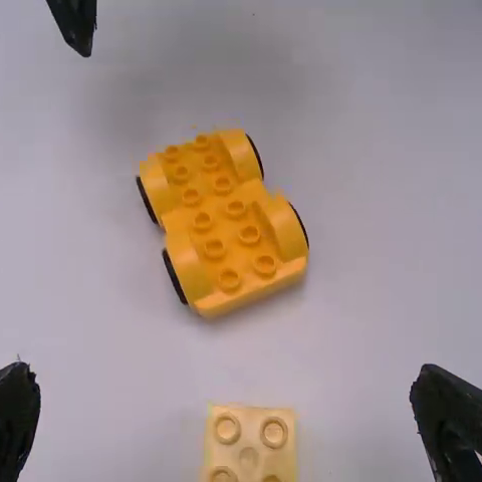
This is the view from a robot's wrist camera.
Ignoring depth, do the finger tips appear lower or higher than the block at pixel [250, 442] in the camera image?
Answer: higher
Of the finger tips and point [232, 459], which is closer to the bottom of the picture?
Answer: point [232, 459]
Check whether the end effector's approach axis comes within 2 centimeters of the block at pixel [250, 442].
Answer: nope
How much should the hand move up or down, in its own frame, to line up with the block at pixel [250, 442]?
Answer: down: 1.9 inches
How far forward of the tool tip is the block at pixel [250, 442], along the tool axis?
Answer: around 0.8 inches
